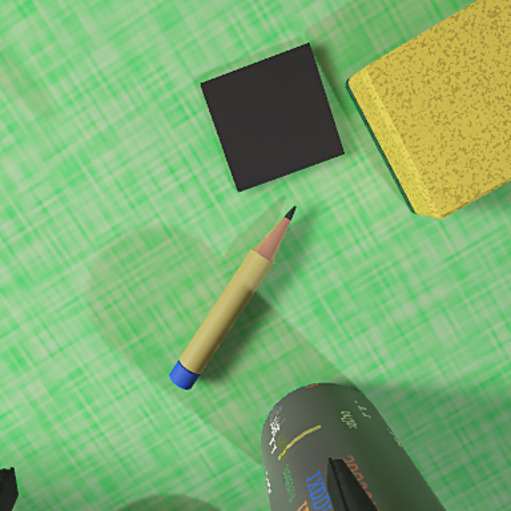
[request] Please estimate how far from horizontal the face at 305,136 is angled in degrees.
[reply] 0
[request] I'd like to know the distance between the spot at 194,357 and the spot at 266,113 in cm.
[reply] 12.4
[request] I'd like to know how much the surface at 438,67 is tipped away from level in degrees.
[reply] 0
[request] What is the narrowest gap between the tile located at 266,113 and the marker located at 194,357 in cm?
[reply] 1.5
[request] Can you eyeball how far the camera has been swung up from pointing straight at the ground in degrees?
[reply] 10
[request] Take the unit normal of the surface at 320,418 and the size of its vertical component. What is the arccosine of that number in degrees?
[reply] 90
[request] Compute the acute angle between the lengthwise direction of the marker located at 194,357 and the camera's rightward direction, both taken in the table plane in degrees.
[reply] 57
